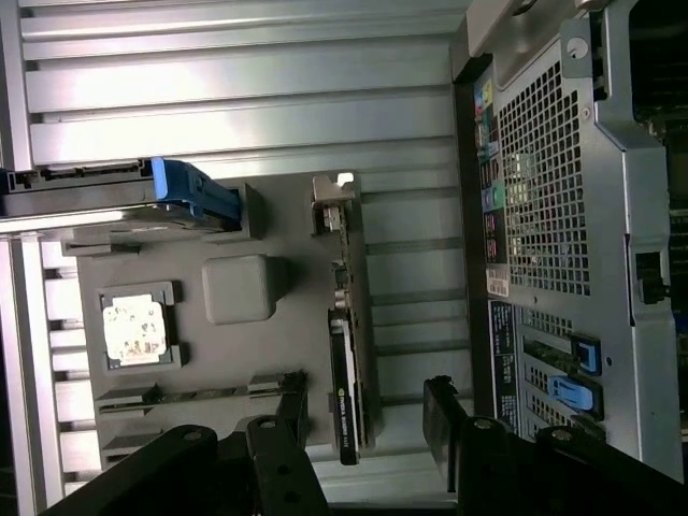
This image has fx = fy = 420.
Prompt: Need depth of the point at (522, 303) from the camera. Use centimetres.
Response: It's roughly 25.5 centimetres from the lens.

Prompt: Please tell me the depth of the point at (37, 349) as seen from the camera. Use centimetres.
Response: Somewhere near 32.5 centimetres.

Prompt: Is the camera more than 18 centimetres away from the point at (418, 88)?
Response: yes

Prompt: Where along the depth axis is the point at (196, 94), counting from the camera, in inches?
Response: Somewhere near 12.7 inches.

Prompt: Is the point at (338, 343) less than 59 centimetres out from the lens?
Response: yes

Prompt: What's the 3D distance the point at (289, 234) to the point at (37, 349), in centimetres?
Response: Straight line: 21.6 centimetres.

